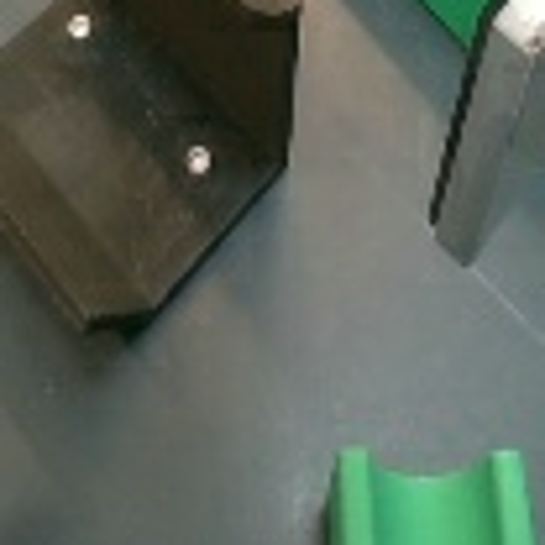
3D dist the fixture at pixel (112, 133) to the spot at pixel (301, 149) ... 8.0 cm
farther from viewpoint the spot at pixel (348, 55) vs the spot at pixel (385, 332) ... the spot at pixel (348, 55)
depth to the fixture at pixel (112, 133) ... 33.7 cm
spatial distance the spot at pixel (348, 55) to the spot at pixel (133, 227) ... 11.7 cm
